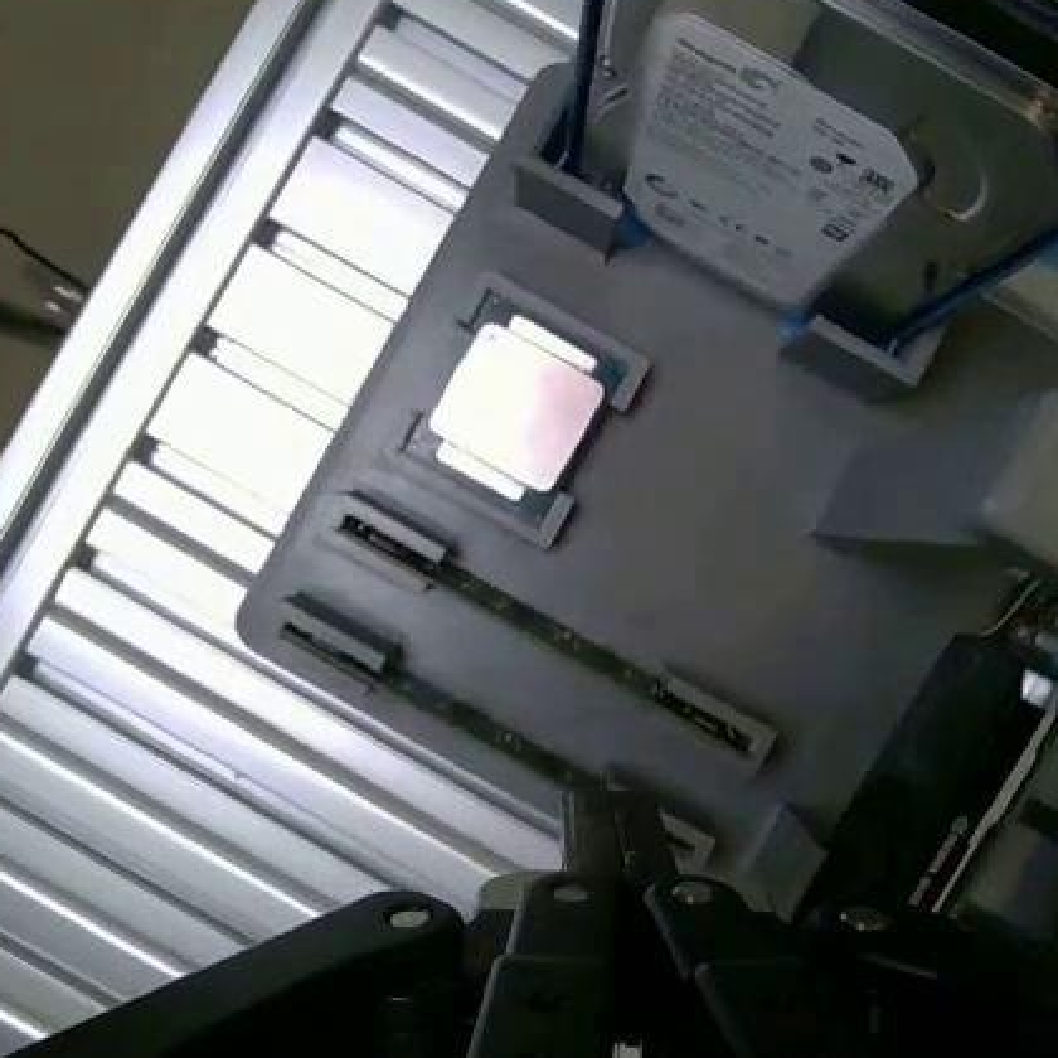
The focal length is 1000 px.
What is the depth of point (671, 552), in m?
0.306
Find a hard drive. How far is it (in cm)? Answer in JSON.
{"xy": [850, 114], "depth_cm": 18.7}
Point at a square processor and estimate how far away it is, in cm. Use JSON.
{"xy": [520, 404], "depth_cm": 29.3}
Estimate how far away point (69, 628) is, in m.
0.319
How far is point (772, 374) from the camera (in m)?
0.306
